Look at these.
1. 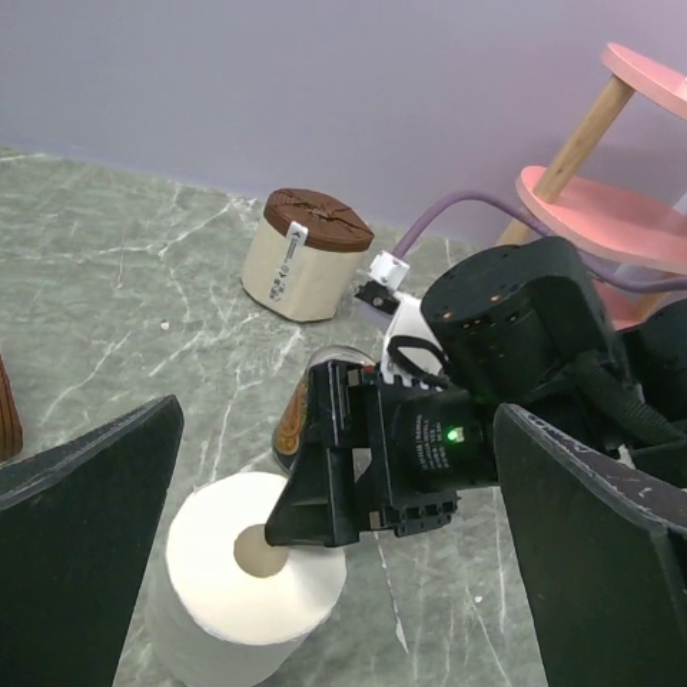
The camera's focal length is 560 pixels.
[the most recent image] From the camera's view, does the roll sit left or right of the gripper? Left
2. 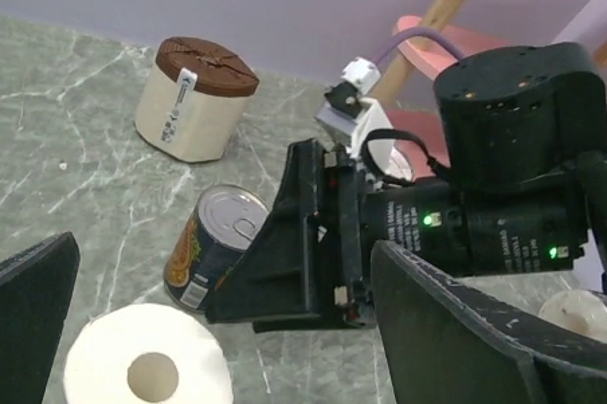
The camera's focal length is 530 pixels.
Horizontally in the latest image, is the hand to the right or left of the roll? Right
